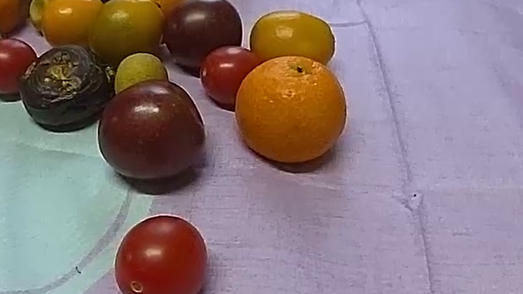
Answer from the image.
- measured depth of the big orange @ (290, 108): 184 millimetres.
- width of the big orange @ (290, 108) in scene: 44 millimetres.
